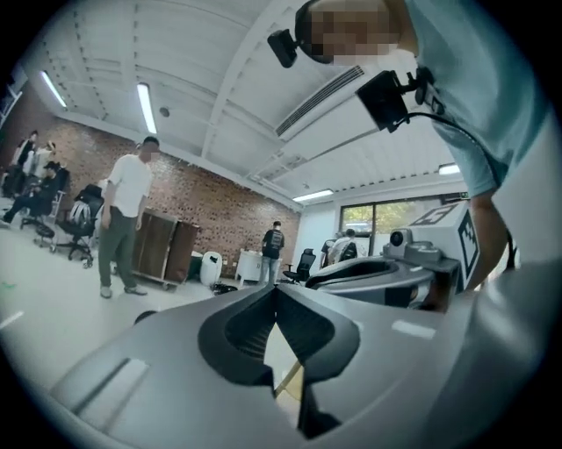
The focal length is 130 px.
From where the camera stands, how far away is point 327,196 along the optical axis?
380.4 centimetres

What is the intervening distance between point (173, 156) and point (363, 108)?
3606mm

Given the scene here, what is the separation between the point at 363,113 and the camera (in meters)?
1.083

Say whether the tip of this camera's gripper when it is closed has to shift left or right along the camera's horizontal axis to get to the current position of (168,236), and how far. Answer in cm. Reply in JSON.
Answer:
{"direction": "left", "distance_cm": 150.7}

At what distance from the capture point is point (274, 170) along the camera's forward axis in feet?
10.693

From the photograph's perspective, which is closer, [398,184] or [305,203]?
[398,184]

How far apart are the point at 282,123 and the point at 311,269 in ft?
11.798

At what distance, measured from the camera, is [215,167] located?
299.3cm

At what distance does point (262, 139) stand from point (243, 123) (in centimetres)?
47.0

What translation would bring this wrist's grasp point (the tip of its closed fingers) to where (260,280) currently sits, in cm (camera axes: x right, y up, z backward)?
(-43.8, -129.0, -274.6)

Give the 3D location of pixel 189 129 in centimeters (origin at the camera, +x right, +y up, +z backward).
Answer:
(-185.6, 189.6, -212.1)

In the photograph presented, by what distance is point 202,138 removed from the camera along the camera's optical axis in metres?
2.382

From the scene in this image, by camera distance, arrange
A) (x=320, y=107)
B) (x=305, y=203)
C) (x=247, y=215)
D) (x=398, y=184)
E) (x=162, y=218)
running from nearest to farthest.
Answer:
(x=320, y=107) → (x=162, y=218) → (x=398, y=184) → (x=247, y=215) → (x=305, y=203)

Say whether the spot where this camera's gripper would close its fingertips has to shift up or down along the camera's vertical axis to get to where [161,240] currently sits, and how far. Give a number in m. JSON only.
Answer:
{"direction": "down", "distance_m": 0.212}

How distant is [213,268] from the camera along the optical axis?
7.401ft

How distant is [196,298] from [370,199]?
4.144 meters

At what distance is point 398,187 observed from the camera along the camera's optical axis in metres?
2.233

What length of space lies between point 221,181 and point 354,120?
2979 mm

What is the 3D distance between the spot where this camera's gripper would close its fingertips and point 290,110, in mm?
2186

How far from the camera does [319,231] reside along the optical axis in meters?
3.912

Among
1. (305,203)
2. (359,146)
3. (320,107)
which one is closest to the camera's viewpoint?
(320,107)

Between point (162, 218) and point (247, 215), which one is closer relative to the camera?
point (162, 218)

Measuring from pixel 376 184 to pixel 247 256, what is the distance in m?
3.456

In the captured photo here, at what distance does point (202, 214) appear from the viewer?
2802 millimetres

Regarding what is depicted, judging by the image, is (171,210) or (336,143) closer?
(336,143)

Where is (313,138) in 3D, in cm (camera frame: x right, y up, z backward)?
(47.7, 114.8, -164.2)

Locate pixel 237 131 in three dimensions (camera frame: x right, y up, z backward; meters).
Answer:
(-0.776, 1.674, -2.149)
